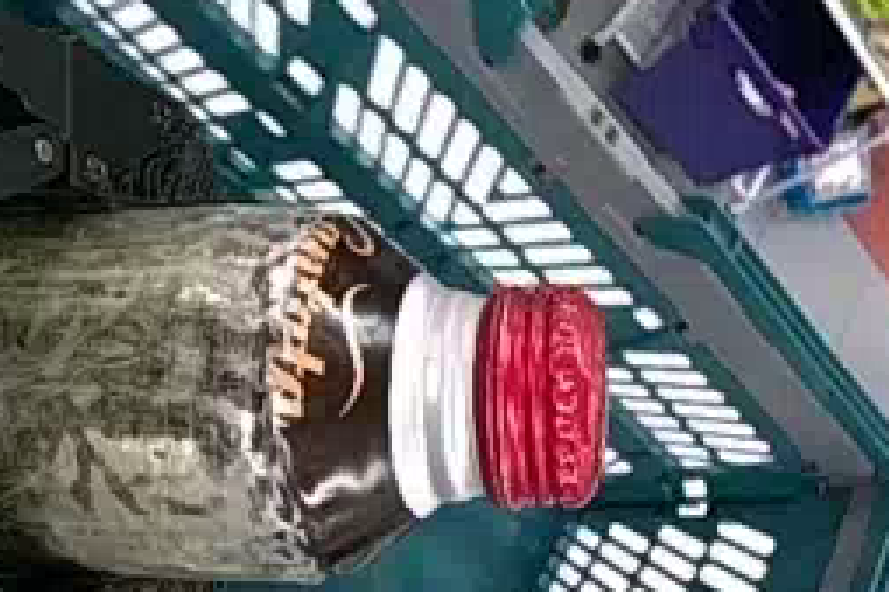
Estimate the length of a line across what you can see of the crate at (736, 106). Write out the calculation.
True size ≈ 35.6 cm
Opposite edges: (693, 26), (821, 150)
Size in pixels = √((821 - 693)² + (150 - 26)²) = 178 px
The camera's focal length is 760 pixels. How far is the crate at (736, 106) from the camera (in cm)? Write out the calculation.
Depth = focal length × true size / size in pixels = 760 × 35.6 / 178 = 152.0 cm
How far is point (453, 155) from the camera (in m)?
0.310
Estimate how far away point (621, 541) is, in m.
0.458
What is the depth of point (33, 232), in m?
0.140
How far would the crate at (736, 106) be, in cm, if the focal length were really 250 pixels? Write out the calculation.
Depth = focal length × true size / size in pixels = 250 × 35.6 / 178 = 50.0 cm
